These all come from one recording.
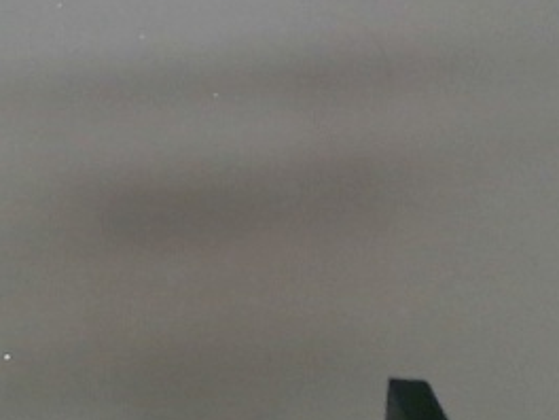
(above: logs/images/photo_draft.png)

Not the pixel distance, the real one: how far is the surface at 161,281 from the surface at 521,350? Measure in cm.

Estimated: 27.8 cm.

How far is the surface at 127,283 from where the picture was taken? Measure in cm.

About 60.1 cm from the camera.

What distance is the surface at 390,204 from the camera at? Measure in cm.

60.4 cm from the camera.

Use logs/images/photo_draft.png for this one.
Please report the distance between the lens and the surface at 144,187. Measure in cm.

Close to 57.8 cm.

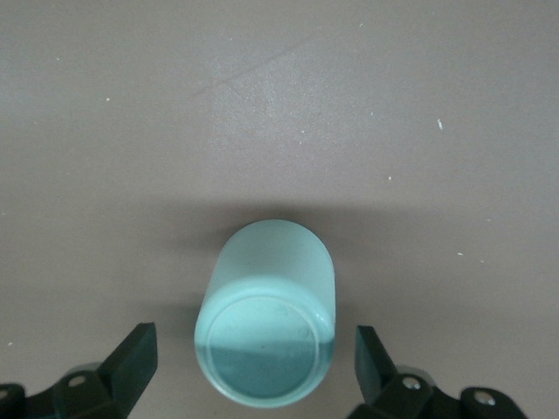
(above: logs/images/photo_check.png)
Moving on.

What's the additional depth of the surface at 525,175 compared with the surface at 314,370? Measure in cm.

Roughly 6.6 cm.

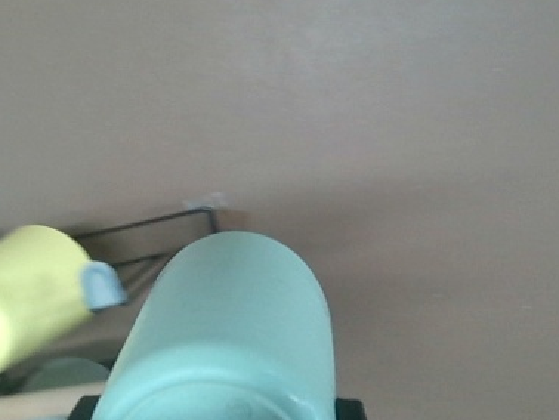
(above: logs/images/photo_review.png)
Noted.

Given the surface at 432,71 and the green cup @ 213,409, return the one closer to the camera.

The green cup @ 213,409, I think.

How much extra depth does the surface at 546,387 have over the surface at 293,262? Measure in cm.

Estimated 26.7 cm.

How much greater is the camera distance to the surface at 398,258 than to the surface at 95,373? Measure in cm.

Depth difference is 5.9 cm.

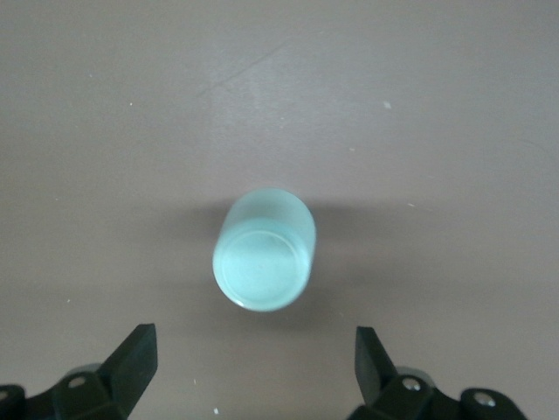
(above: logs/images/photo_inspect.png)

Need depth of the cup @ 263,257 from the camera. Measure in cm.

Close to 19.4 cm.

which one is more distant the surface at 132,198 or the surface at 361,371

Looks like the surface at 132,198.

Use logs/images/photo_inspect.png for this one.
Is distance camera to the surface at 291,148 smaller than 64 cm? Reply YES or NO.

YES

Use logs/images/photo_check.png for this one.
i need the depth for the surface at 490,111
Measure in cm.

Somewhere near 19.4 cm.

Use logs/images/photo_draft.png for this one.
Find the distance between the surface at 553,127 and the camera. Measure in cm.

I'd say 60.0 cm.

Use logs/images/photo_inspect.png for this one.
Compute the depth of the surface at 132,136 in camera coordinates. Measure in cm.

I'd estimate 26.6 cm.

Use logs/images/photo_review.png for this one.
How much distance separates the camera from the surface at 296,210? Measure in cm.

The depth is 44.9 cm.

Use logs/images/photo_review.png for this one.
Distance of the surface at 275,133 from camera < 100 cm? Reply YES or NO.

YES

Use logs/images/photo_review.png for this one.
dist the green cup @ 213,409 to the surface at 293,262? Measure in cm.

Estimated: 8.3 cm.

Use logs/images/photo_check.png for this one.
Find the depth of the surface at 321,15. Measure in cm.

Depth: 19.1 cm.

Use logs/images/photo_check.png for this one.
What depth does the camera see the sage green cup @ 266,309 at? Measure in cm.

12.9 cm, roughly.

